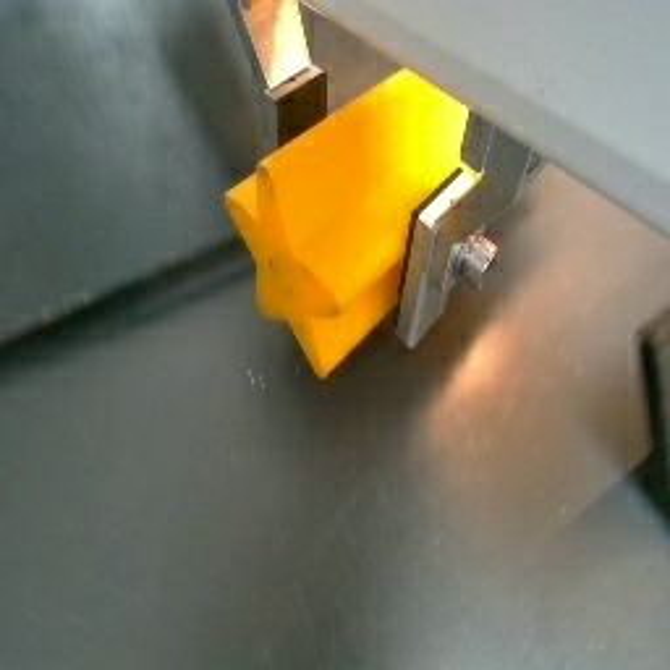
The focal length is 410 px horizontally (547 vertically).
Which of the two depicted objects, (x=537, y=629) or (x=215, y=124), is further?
(x=215, y=124)

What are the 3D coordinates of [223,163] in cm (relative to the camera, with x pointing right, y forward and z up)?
(-4.5, 17.8, 5.7)

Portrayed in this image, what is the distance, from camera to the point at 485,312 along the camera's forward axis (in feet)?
0.545

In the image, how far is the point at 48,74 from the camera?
0.518 ft

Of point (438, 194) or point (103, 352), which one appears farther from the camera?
point (103, 352)

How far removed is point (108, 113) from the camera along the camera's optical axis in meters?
0.165

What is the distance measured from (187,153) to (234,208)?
5.2cm

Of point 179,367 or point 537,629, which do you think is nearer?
point 537,629

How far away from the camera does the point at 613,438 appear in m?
0.136

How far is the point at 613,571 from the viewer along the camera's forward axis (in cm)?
11.6

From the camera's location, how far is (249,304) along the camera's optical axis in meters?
0.173

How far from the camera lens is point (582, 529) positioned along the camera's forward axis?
0.400 feet

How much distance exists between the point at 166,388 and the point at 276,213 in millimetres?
70

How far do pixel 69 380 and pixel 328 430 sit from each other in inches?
4.00

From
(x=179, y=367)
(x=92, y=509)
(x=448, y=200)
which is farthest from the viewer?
(x=179, y=367)

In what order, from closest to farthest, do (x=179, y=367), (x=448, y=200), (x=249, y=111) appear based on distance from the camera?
1. (x=448, y=200)
2. (x=179, y=367)
3. (x=249, y=111)

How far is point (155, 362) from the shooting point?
0.160 metres

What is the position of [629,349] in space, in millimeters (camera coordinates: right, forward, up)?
(115, 154, -3)

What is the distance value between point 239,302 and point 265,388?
1.45 inches

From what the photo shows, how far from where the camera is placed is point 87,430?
145mm

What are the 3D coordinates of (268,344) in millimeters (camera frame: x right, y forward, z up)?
(-23, 162, -2)

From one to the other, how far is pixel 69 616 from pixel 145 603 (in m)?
0.021

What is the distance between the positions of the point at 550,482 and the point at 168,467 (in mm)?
125
